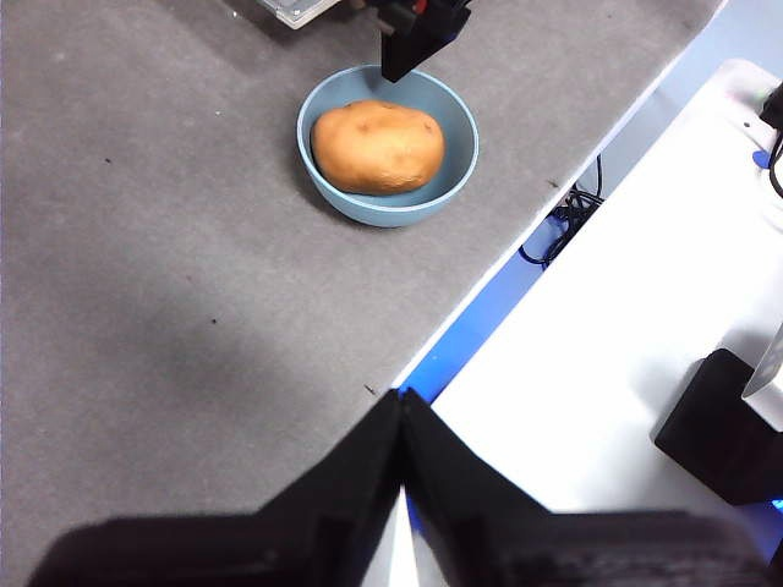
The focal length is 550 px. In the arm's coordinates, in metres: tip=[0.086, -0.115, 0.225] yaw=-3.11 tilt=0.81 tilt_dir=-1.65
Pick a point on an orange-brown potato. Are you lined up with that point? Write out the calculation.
Orange-brown potato: pixel (376, 147)
Where the gripper would land if lowered straight down: (363, 509)
Offset right in the image ≈ 0.002 m
Offset up in the image ≈ 0.222 m
Image right, in the arm's axes = (cos(yaw), sin(yaw)) = (cos(-3.11), sin(-3.11)) = (-1.000, -0.032)
Image up, in the arm's axes = (-sin(yaw), cos(yaw)) = (0.032, -1.000)
Move = offset right · image right + offset up · image up = 0.002 · (-1.000, -0.032) + 0.222 · (0.032, -1.000) = (0.005, -0.222) m
New position = tip + move = (0.086, -0.115) + (0.005, -0.222) = (0.091, -0.337) m
Length of the move = √(0.005² + (-0.222)²) = 0.222 m
Lined up (within 0.02 m)? 0.222 ≥ 0.02, so no
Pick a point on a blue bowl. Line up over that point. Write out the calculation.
Blue bowl: pixel (456, 171)
Where the gripper would land if lowered straight down: (363, 509)
Offset right in the image ≈ 0.058 m
Offset up in the image ≈ 0.213 m
Image right, in the arm's axes = (cos(yaw), sin(yaw)) = (cos(-3.11), sin(-3.11)) = (-1.000, -0.032)
Image up, in the arm's axes = (-sin(yaw), cos(yaw)) = (0.032, -1.000)
Move = offset right · image right + offset up · image up = 0.058 · (-1.000, -0.032) + 0.213 · (0.032, -1.000) = (-0.051, -0.215) m
New position = tip + move = (0.086, -0.115) + (-0.051, -0.215) = (0.035, -0.330) m
Length of the move = √((-0.051)² + (-0.215)²) = 0.221 m
Lined up already (within 0.02 m)? 0.221 ≥ 0.02, so no
